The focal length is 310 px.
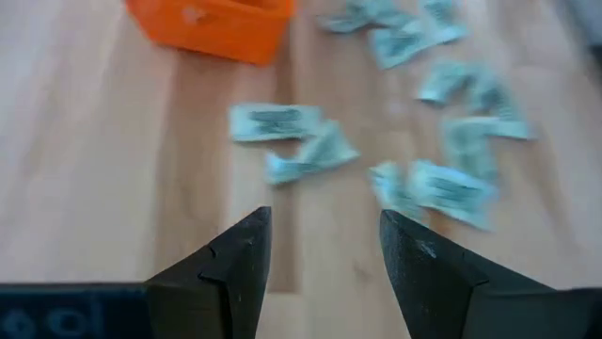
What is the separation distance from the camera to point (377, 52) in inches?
10.25

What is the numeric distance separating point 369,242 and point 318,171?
5.6cm

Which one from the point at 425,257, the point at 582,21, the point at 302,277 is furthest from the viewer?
the point at 582,21

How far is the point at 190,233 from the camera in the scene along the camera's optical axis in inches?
6.81

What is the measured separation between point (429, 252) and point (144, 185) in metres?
0.16

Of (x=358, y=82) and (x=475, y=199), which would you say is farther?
(x=358, y=82)

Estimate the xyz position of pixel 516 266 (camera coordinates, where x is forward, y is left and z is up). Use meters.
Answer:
(0.201, -0.142, -0.062)

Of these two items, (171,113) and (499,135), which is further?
(499,135)

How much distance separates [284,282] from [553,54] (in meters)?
0.35

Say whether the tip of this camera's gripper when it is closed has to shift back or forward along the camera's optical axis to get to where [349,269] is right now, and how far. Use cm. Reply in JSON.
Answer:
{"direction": "forward", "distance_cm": 7.1}

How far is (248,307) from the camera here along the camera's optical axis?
0.08m

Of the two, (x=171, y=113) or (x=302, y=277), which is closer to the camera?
(x=302, y=277)

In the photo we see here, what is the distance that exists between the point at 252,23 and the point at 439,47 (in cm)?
18.3

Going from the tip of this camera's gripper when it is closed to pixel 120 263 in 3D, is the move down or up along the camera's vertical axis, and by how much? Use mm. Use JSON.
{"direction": "down", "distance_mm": 29}

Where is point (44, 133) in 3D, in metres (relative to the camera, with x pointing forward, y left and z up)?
(0.182, 0.156, 0.024)

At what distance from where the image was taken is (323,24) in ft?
0.86

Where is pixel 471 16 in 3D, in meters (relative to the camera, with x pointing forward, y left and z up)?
(0.313, -0.175, 0.162)

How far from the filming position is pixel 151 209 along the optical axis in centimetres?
17.5

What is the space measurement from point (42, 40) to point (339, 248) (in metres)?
0.25

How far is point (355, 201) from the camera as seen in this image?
200 mm

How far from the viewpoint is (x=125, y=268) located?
159mm

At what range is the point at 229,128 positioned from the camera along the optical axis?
8.12 inches

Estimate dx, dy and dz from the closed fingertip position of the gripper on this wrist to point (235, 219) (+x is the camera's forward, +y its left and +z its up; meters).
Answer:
(0.072, 0.050, -0.009)

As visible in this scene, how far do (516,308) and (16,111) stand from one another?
0.844ft

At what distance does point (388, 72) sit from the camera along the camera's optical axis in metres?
0.26

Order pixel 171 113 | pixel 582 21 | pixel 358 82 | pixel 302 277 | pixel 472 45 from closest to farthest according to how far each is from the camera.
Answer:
1. pixel 302 277
2. pixel 171 113
3. pixel 358 82
4. pixel 472 45
5. pixel 582 21

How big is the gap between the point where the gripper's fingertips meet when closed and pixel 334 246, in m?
0.08
